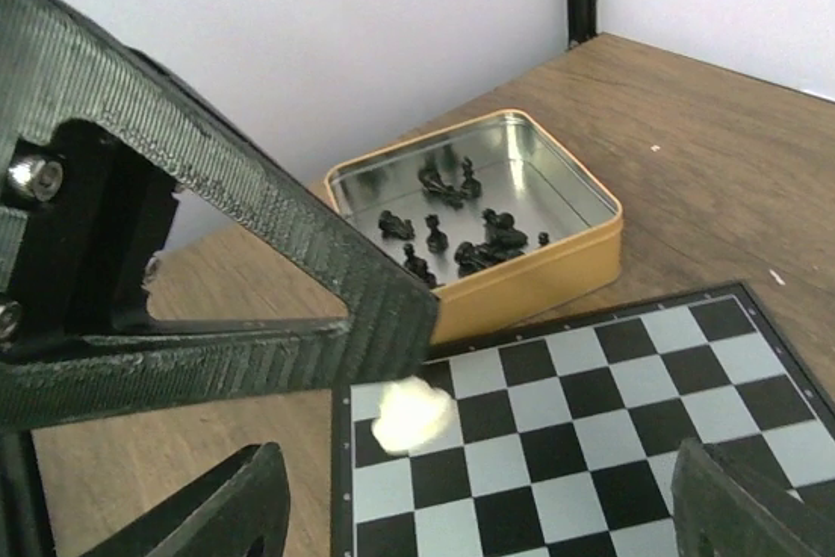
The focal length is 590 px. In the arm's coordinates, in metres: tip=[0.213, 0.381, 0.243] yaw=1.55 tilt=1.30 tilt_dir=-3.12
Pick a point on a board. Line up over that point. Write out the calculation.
Board: at (527, 521)
Spot straight below the gripper: below the image
Gap right in the image ~ -0.005 m
Gap up in the image ~ 0.091 m
Image right, in the arm's axes = (cos(yaw), sin(yaw)) = (cos(1.55), sin(1.55)) = (0.021, 1.000)
Image up, in the arm's axes = (-sin(yaw), cos(yaw)) = (-1.000, 0.021)
Move = gap right * image right + gap up * image up = -0.005 * (0.021, 1.000) + 0.091 * (-1.000, 0.021) = (-0.091, -0.003) m
New position = tip + move = (0.213, 0.381) + (-0.091, -0.003) = (0.122, 0.378) m
Length of the move = sqrt((-0.091)**2 + (-0.003)**2) = 0.091 m
Lined up before the move (within 0.02 m)? 0.091 >= 0.02, so no
